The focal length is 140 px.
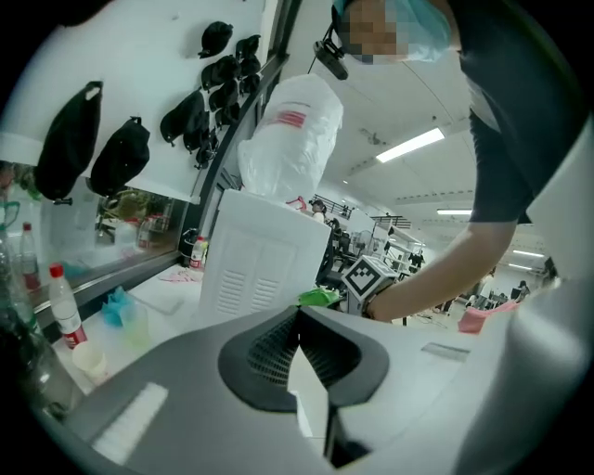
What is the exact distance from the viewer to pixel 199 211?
0.815 m

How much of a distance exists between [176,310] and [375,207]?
5759mm

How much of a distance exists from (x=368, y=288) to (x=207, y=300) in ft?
1.166

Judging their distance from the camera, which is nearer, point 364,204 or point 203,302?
point 203,302

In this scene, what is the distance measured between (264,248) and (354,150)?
3.329 m

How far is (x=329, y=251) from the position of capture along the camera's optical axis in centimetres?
158.2

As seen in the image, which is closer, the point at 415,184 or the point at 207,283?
the point at 207,283

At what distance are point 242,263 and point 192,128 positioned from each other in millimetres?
622

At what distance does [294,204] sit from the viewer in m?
0.393

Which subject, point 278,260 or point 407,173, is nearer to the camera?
point 278,260

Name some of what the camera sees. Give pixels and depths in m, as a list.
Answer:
- dispenser (260,255): 0.307 m

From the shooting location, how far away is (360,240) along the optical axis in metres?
3.755

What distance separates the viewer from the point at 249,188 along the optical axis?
0.340 m

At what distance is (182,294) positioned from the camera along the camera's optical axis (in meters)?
0.479

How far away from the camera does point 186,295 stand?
0.486m

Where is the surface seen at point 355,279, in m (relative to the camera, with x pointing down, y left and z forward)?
(0.081, -0.110, 0.243)

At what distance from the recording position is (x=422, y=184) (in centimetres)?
266.4

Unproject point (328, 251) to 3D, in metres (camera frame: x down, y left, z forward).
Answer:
(0.178, -0.357, 1.589)
